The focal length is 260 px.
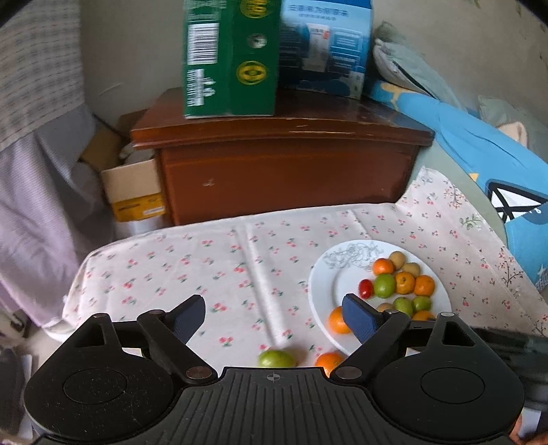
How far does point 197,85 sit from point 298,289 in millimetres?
282

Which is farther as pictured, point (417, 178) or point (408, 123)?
point (417, 178)

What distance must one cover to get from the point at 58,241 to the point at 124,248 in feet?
0.625

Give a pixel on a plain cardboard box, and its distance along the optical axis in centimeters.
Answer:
(132,190), 44.2 centimeters

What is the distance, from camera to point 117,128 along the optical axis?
1.929ft

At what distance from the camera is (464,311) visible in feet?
0.946

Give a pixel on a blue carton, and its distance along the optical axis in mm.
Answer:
(325,44), 430 mm

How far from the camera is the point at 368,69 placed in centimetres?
50.3

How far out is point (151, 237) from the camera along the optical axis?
0.358 meters

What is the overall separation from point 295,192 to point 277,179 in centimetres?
4.2

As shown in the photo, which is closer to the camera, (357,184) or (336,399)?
(336,399)

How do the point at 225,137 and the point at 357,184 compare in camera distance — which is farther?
the point at 357,184

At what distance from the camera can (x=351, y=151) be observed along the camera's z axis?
1.239 ft

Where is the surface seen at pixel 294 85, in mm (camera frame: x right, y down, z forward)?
(45, -344, 507)

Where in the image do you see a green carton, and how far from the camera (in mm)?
[229,58], 240 mm

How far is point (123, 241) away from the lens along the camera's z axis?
34.5 cm

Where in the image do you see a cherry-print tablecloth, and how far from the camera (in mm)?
(191, 267), 329 mm

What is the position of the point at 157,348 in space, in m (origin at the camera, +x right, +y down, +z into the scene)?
(-0.038, 0.036, 0.071)

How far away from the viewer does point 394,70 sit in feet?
1.297

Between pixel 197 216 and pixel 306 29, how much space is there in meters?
0.457

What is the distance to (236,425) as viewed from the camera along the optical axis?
4.3 centimetres
